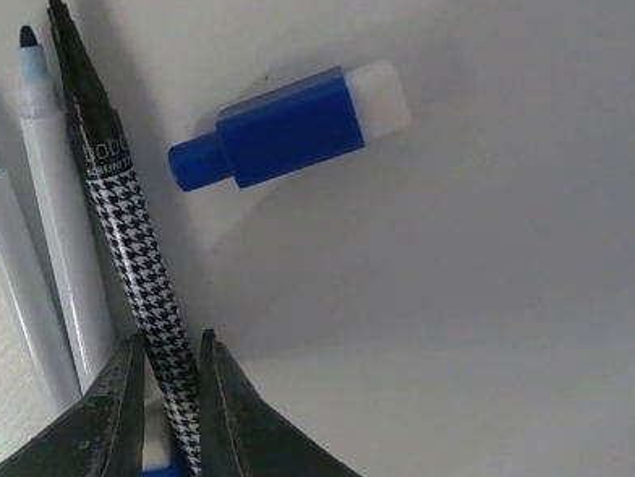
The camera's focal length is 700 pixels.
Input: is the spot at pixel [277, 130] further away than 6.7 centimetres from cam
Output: Yep
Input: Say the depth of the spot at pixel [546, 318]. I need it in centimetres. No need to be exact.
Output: Close to 15 centimetres.
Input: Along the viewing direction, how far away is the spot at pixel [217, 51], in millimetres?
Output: I'd say 125 millimetres.
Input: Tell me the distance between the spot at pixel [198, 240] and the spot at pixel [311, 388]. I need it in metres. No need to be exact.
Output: Best guess: 0.04 metres.
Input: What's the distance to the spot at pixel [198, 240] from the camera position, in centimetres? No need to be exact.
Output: The spot at pixel [198, 240] sits about 14 centimetres away.
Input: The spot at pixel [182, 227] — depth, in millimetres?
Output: Around 138 millimetres.
